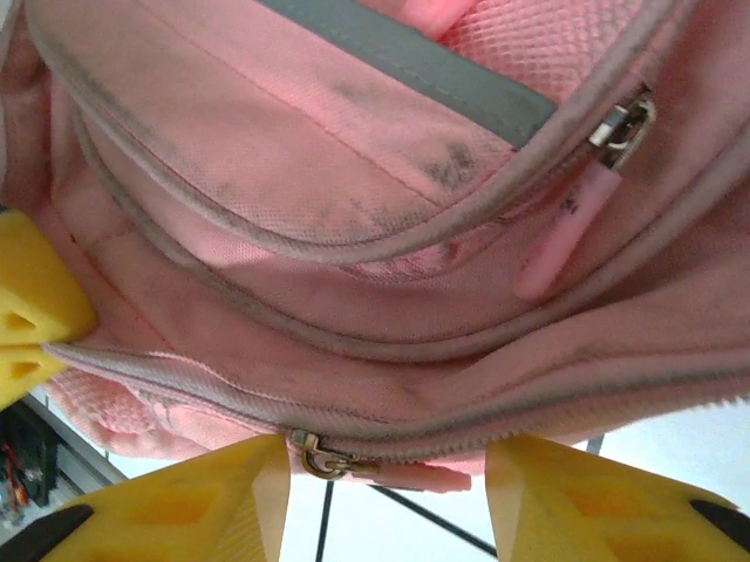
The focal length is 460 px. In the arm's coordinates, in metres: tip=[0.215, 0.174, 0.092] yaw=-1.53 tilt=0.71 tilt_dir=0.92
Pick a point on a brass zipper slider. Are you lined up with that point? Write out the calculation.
Brass zipper slider: at (319, 456)
Spot straight below the gripper: (388, 454)
Offset right in the image ≈ -0.014 m
Offset up in the image ≈ -0.001 m
Image right, in the arm's axes = (cos(yaw), sin(yaw)) = (cos(-1.53), sin(-1.53)) = (0.041, -0.999)
Image up, in the arm's axes = (-sin(yaw), cos(yaw)) = (0.999, 0.041)
Move = offset right × image right + offset up × image up = -0.014 × (0.041, -0.999) + (-0.001) × (0.999, 0.041) = (-0.002, 0.014) m
Target = tip + move = (0.215, 0.174) + (-0.002, 0.014) = (0.213, 0.188) m
Length of the move = √((-0.002)² + 0.014²) = 0.014 m
Lined up (within 0.02 m)? 0.014 < 0.02, so yes
